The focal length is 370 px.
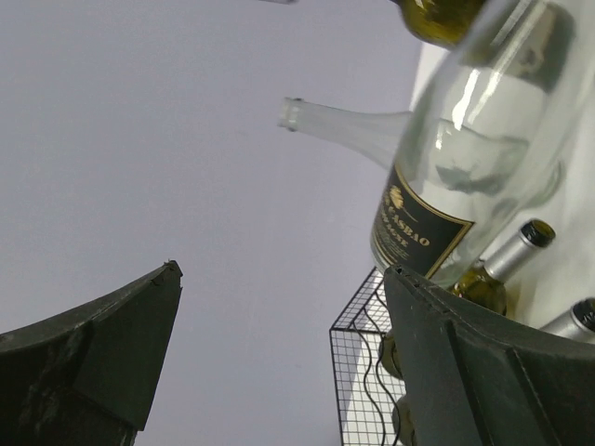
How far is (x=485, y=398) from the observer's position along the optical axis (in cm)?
7.0

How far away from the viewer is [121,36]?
62.0 centimetres

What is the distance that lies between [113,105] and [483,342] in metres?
0.70

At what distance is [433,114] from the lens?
201mm

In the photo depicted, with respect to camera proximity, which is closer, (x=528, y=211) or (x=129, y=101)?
(x=528, y=211)

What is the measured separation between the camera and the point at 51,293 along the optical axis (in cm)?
63.2

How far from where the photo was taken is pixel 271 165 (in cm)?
70.1

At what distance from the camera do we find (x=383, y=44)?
72.7cm

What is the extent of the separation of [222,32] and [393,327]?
673mm

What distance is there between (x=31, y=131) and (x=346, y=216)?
1.899ft

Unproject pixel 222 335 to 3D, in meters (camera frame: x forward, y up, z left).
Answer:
(0.710, -0.212, 0.151)

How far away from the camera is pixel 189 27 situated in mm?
643

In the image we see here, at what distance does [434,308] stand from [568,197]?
37.0 centimetres

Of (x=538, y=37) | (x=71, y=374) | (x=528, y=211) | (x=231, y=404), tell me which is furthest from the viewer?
(x=231, y=404)

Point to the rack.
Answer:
(358, 372)

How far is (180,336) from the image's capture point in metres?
0.69

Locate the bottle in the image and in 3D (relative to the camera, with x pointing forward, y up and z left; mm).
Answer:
(465, 139), at (191, 46, -87)

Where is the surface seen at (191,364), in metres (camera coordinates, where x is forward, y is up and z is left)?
(0.700, -0.265, 0.209)

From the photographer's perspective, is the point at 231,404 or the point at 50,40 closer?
the point at 50,40
